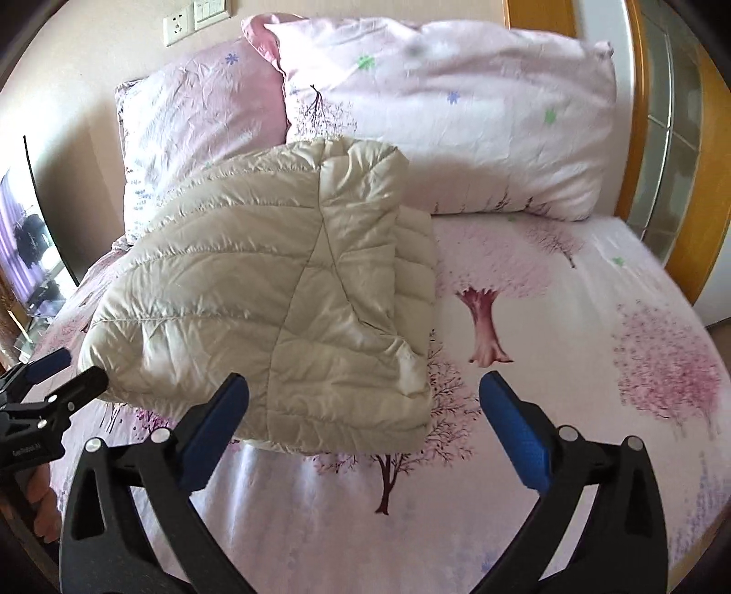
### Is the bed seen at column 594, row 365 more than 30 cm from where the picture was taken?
no

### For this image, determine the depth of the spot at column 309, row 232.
about 18.0 cm

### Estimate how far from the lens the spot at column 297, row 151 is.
about 21.8 cm

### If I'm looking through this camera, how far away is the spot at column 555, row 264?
about 28.4 cm

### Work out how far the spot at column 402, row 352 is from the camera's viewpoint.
about 14.4 cm

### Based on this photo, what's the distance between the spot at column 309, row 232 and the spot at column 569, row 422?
about 22.7 cm

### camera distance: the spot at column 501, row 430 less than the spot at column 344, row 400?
yes

